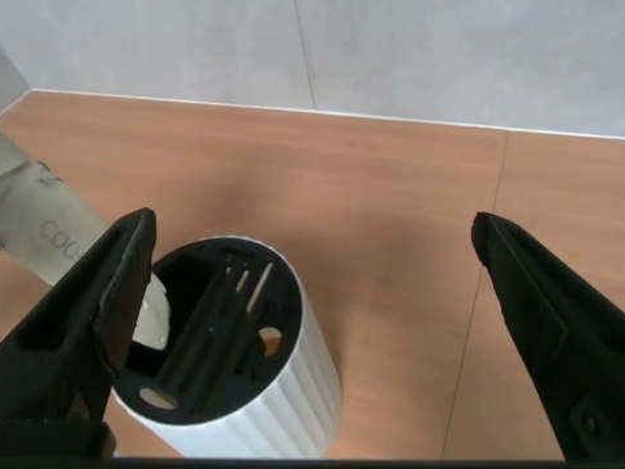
[request] Tell me how far into the scene the spot at pixel [360, 241] sits, measured from the camera.
[A] 63.6 in
[B] 38.1 in
[C] 22.8 in
[reply] [C] 22.8 in
[request] From the camera, how far is the spot at pixel [516, 67]?
[A] 42.2 in
[B] 11.4 in
[C] 22.0 in
[D] 5.9 in
[reply] [C] 22.0 in
[request] Tell me the distance from the camera to the spot at pixel [425, 344].
[A] 18.6 in
[B] 171.2 in
[C] 81.7 in
[D] 39.0 in
[reply] [A] 18.6 in
[request] Tell me if the spot at pixel [150, 379] is beyond 18 in from the camera.
[A] Yes
[B] No
[reply] [B] No
[request] What is the Euclidean distance between the spot at pixel [360, 241] and the spot at pixel [274, 222]?
[A] 5.4 in
[B] 22.1 in
[C] 10.9 in
[reply] [A] 5.4 in
[request] I need the actual distance from the spot at pixel [434, 427] to the spot at pixel [107, 42], not the on-screen one.
[A] 18.2 in
[B] 112.4 in
[C] 33.3 in
[D] 61.2 in
[reply] [C] 33.3 in
